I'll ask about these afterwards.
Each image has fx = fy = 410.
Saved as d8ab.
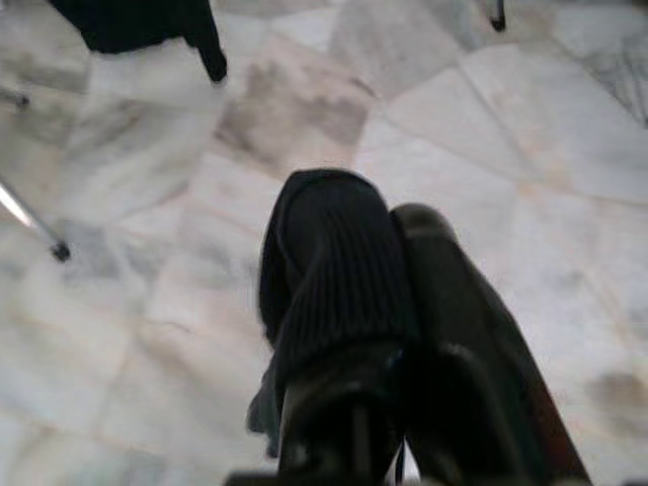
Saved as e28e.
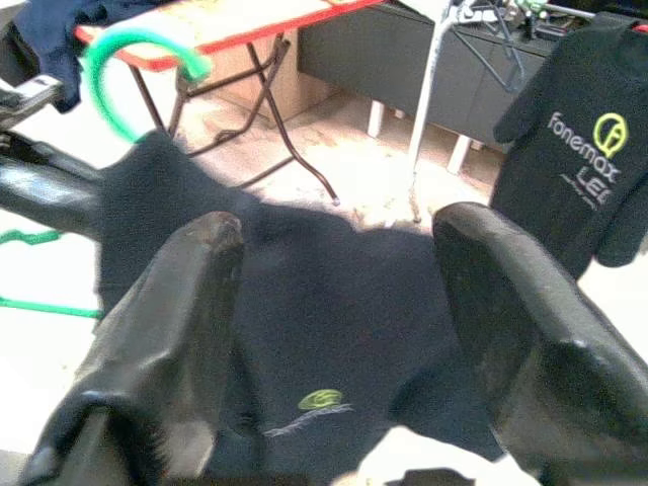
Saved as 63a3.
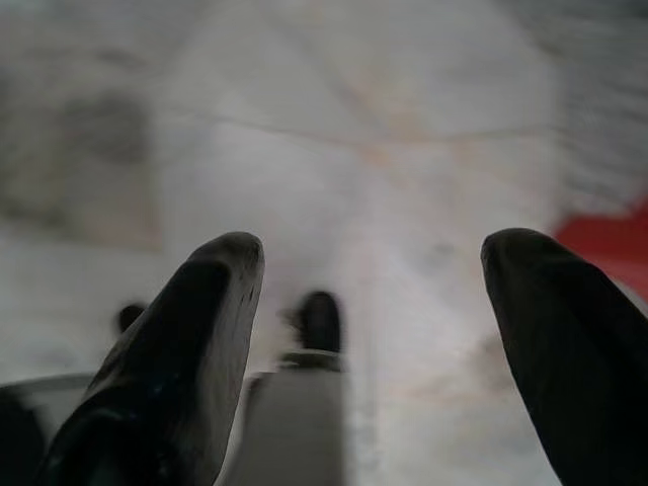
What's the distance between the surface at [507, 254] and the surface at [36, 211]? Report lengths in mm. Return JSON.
{"answer_mm": 896}
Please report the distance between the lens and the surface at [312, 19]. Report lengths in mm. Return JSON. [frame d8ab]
{"answer_mm": 1004}
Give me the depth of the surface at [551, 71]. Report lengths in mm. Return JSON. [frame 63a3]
{"answer_mm": 759}
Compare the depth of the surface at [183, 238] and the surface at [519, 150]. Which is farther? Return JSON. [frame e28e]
{"answer": "surface at [519, 150]"}
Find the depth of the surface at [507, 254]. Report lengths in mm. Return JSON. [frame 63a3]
{"answer_mm": 89}
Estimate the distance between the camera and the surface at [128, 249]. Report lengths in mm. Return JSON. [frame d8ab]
{"answer_mm": 806}
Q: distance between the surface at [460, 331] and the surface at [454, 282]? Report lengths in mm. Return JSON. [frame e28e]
{"answer_mm": 11}
